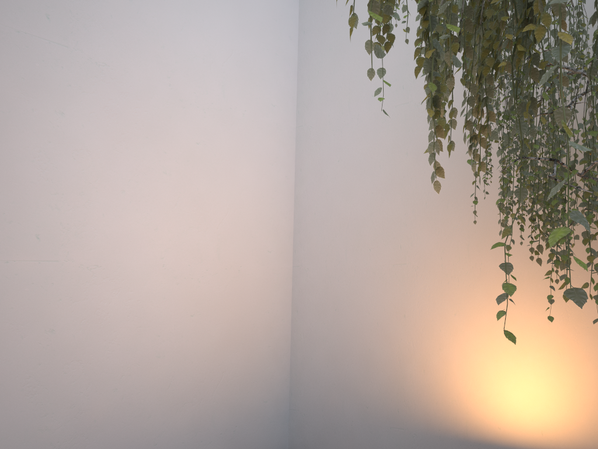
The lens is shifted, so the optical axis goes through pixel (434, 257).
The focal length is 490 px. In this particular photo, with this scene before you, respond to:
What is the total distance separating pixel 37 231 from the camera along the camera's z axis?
1919mm

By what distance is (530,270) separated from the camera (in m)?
2.29

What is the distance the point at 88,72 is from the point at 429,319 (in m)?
1.89

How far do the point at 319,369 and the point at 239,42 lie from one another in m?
1.92

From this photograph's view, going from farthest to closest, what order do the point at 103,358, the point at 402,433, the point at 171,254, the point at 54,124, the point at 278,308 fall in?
the point at 278,308, the point at 402,433, the point at 171,254, the point at 103,358, the point at 54,124

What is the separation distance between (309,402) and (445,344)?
1010mm

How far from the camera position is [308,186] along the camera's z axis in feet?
9.93

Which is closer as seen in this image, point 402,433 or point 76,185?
point 76,185

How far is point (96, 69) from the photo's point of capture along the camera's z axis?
2104 millimetres

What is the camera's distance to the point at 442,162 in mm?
2555

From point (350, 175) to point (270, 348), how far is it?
44.1 inches

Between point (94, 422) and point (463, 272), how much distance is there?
1.74 meters

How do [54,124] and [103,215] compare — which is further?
[103,215]

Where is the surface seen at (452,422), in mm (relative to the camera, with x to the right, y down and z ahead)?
(91, 828, 2465)

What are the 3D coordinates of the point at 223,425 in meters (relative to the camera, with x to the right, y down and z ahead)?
(-1.13, 0.90, 2.63)

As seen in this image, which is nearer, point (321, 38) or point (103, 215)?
point (103, 215)

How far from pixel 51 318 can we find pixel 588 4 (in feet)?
8.54

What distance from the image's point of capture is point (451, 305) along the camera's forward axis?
2.49 meters

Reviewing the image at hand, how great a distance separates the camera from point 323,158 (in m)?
2.97

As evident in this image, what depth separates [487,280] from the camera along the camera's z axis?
2401 mm

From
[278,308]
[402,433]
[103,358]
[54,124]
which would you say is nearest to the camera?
[54,124]

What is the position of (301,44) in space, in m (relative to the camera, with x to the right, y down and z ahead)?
(-0.88, -1.35, 3.11)

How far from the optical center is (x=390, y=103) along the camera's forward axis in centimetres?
274
